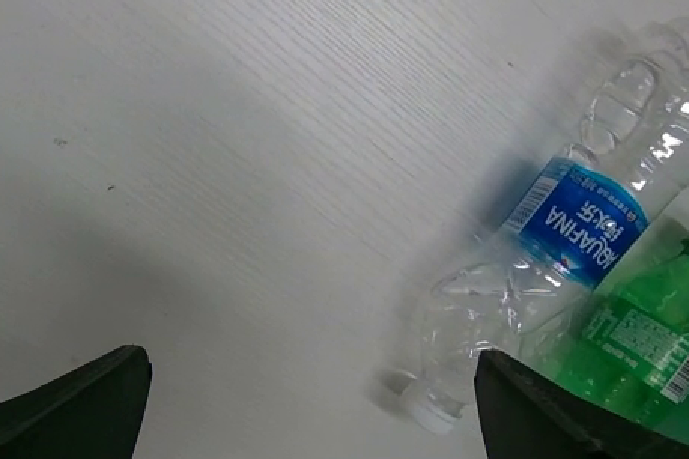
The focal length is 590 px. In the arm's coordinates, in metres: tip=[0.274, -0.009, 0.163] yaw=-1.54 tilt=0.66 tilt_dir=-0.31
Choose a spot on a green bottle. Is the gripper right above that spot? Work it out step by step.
Green bottle: at (653, 334)
Where the gripper would land: (244, 247)
Gap right in the image ≈ 0.200 m
Gap up in the image ≈ -0.044 m
Image right, in the arm's axes = (cos(yaw), sin(yaw)) = (cos(-1.54), sin(-1.54)) = (0.031, -1.000)
Image up, in the arm's axes = (-sin(yaw), cos(yaw)) = (1.000, 0.031)
Move = gap right × image right + gap up × image up = 0.200 × (0.031, -1.000) + (-0.044) × (1.000, 0.031) = (-0.038, -0.201) m
Target = tip + move = (0.274, -0.009) + (-0.038, -0.201) = (0.236, -0.210) m
Distance to move = √((-0.038)² + (-0.201)²) = 0.205 m
Lined up (within 0.02 m)? 0.205 ≥ 0.02, so no
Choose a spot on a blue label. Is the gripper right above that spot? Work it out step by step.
Blue label: at (579, 217)
Where the gripper would land: (244, 247)
Gap right in the image ≈ 0.149 m
Gap up in the image ≈ 0.017 m
Image right, in the arm's axes = (cos(yaw), sin(yaw)) = (cos(-1.54), sin(-1.54)) = (0.031, -1.000)
Image up, in the arm's axes = (-sin(yaw), cos(yaw)) = (1.000, 0.031)
Move = gap right × image right + gap up × image up = 0.149 × (0.031, -1.000) + 0.017 × (1.000, 0.031) = (0.022, -0.148) m
Target = tip + move = (0.274, -0.009) + (0.022, -0.148) = (0.296, -0.157) m
Distance to move = √(0.022² + (-0.148)²) = 0.150 m
Lined up (within 0.02 m)? 0.150 ≥ 0.02, so no
